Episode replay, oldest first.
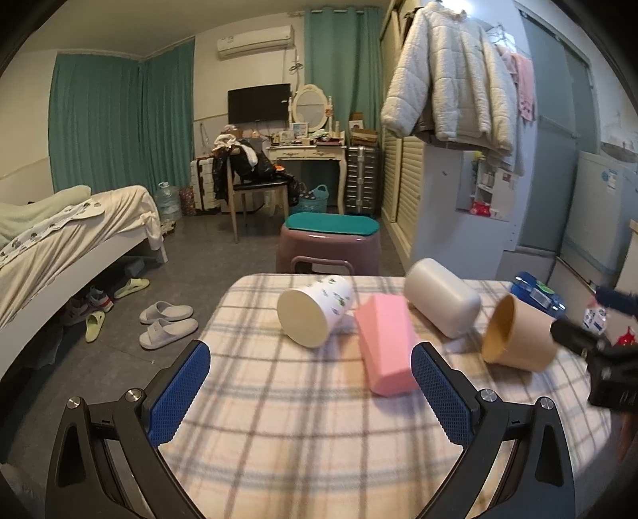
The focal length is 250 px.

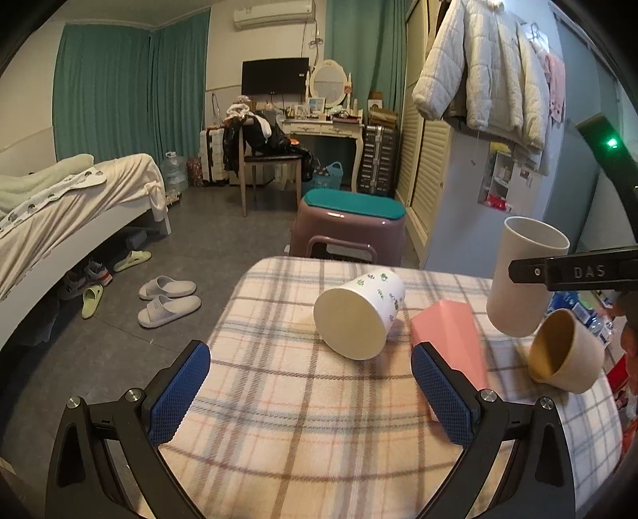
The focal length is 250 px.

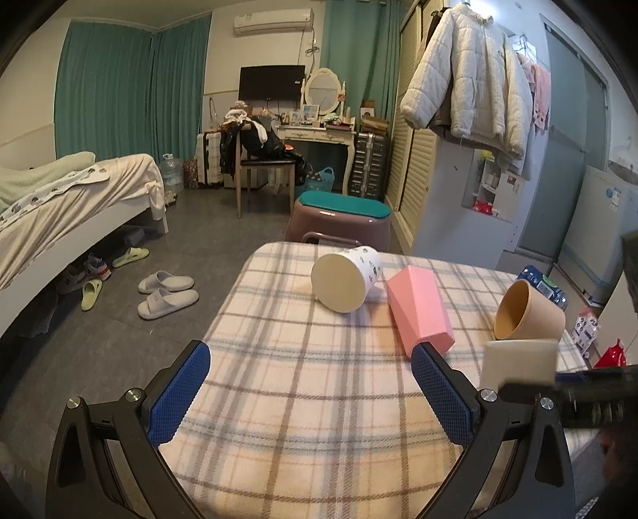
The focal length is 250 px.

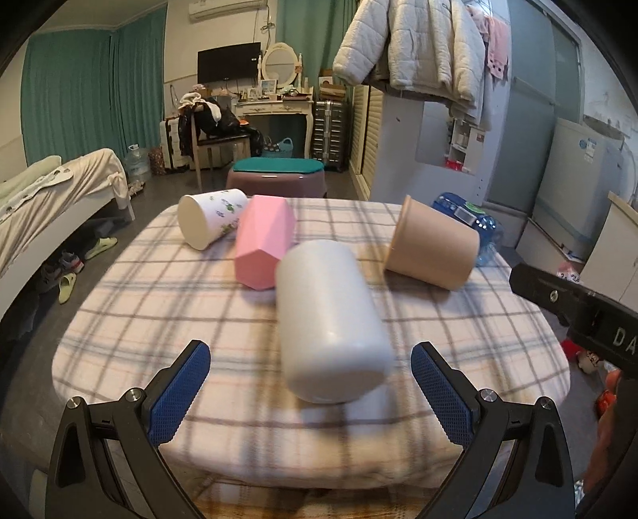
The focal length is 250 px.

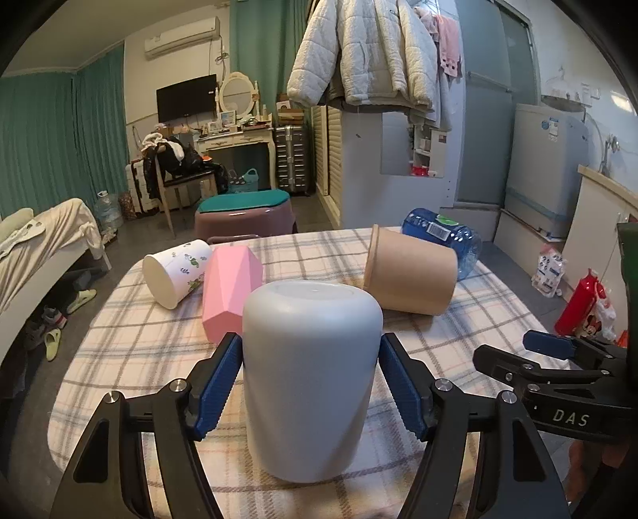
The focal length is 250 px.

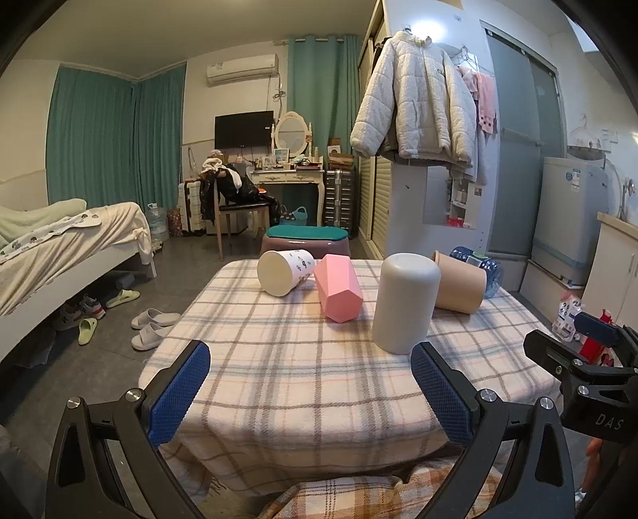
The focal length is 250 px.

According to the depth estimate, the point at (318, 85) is 2219 mm from the camera.
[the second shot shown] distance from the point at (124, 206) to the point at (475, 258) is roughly 1960 mm
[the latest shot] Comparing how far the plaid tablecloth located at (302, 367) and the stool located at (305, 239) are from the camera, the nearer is the plaid tablecloth.
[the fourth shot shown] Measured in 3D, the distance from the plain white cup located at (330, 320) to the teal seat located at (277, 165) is 747 mm.
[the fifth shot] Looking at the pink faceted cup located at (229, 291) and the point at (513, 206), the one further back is the point at (513, 206).
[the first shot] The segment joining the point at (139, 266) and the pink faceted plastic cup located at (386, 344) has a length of 1789 mm.
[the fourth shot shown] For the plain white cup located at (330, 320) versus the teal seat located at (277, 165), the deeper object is the teal seat.
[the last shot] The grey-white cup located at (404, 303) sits 239 mm from the camera.
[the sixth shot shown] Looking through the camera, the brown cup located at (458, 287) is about 300 mm away.
